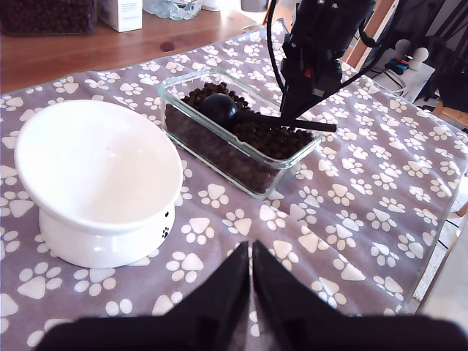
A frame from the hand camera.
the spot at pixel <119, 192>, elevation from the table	40 mm
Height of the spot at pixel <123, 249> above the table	20 mm
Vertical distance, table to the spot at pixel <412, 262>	0 mm
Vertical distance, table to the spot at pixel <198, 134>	40 mm
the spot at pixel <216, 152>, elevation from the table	32 mm
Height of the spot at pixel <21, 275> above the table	0 mm
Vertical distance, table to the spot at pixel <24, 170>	82 mm
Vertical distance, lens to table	270 mm
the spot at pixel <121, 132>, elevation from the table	62 mm
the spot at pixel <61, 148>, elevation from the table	67 mm
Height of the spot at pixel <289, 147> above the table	46 mm
